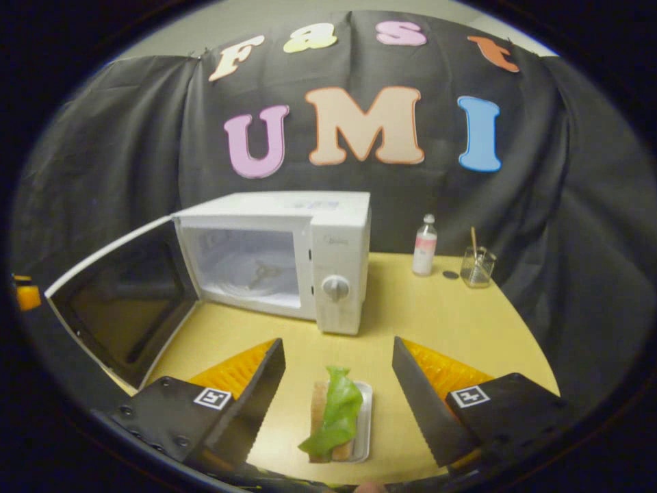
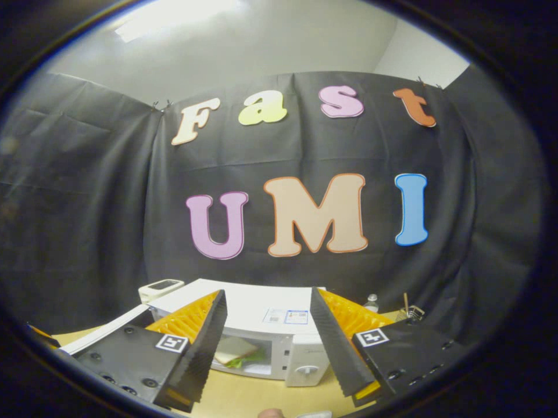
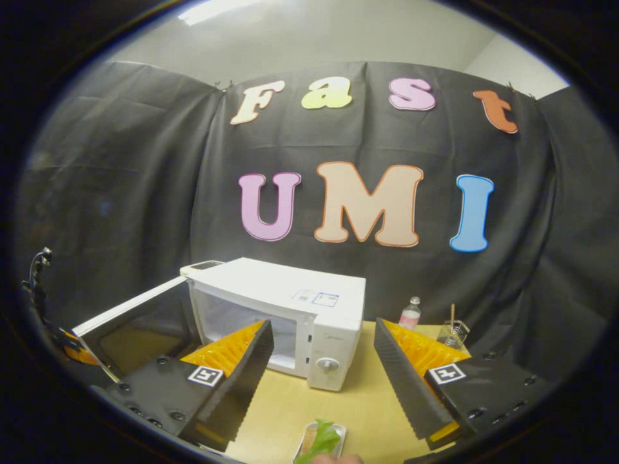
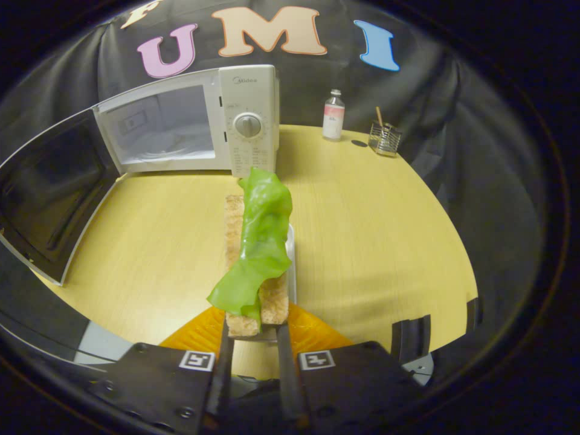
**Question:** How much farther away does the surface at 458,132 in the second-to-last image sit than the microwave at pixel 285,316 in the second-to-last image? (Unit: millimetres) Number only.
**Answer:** 130

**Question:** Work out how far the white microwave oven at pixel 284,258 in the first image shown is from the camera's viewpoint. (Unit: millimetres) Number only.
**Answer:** 605

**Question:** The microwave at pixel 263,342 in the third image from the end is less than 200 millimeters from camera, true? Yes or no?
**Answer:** No

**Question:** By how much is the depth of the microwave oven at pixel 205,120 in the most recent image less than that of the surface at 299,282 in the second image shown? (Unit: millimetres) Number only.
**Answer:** 305

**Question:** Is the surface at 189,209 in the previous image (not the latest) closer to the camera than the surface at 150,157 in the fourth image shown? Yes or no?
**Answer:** No

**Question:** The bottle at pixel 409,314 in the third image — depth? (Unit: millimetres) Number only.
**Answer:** 520

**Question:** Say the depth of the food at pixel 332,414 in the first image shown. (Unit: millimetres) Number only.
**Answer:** 150

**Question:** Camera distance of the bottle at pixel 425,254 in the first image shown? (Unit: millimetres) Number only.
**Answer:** 562

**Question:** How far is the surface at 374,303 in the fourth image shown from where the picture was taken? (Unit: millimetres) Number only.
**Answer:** 223

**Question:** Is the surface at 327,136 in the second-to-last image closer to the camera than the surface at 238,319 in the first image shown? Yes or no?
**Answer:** No

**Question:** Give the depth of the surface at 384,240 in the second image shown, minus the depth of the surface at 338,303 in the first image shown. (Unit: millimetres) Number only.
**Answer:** 212

